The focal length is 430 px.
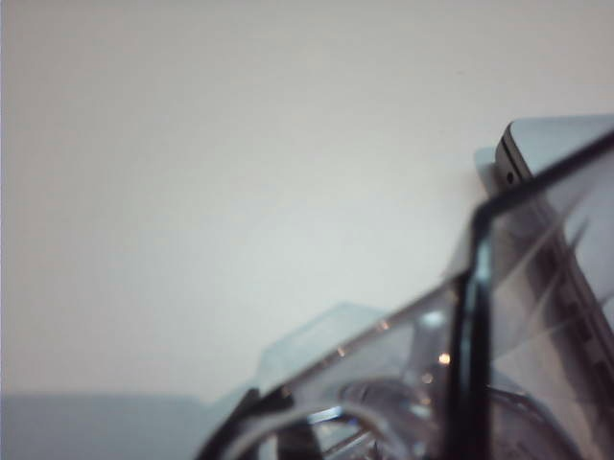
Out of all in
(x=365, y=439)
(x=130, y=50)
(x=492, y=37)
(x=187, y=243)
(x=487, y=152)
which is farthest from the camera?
(x=492, y=37)

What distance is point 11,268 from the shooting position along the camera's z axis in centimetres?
15.4

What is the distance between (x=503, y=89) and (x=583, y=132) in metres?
0.058

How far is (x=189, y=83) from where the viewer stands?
21.3 cm

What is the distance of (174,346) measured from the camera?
142 mm

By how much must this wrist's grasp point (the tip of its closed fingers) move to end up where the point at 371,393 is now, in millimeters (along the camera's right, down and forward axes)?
(26, 12, 38)

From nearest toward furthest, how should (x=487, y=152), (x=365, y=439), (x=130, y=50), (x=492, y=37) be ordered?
(x=365, y=439), (x=487, y=152), (x=130, y=50), (x=492, y=37)

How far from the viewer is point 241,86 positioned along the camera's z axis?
0.701 ft

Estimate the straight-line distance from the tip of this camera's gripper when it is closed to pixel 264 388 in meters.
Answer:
0.044

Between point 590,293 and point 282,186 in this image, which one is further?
point 282,186

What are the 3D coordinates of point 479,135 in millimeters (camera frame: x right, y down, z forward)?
(77, -45, 206)

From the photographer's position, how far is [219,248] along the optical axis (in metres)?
0.163

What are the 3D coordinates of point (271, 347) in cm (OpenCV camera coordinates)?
(-1.5, 3.9, 14.4)

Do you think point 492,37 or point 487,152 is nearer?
point 487,152

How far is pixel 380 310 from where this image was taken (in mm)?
153

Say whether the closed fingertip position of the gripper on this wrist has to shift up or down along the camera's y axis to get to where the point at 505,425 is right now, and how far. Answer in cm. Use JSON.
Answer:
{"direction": "down", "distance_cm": 1.8}

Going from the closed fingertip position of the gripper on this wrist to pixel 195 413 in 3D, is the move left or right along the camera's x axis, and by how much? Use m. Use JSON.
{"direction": "left", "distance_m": 0.027}

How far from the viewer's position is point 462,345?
0.143 metres

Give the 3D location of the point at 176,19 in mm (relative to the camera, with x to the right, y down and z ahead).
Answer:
(-77, -117, 241)

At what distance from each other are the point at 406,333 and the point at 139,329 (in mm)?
89

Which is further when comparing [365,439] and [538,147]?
[538,147]

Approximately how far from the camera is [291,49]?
23.3 centimetres

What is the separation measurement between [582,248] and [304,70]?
15.1 cm

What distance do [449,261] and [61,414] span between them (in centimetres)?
13.8

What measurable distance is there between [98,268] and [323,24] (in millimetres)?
179

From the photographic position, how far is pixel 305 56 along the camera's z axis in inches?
9.08

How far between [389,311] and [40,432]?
0.371ft
